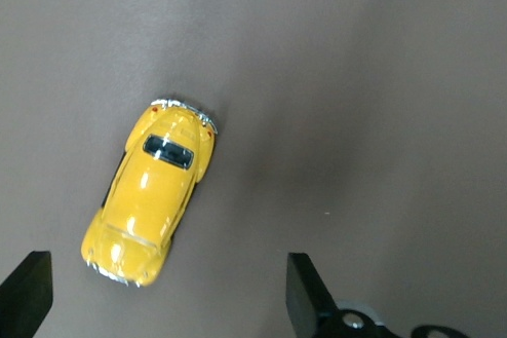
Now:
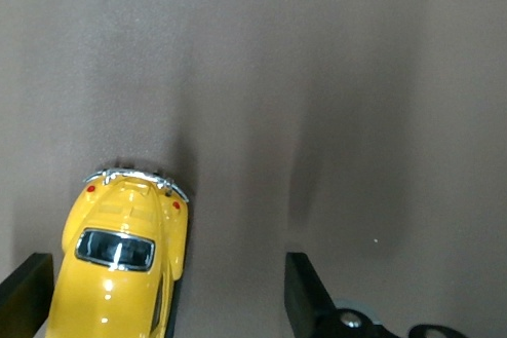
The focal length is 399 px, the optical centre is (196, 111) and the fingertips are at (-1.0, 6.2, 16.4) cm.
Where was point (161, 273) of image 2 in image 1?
[193, 175]
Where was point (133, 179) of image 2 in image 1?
[183, 110]
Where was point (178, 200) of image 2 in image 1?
[210, 131]
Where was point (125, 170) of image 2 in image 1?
[178, 102]
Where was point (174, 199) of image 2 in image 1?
[208, 130]
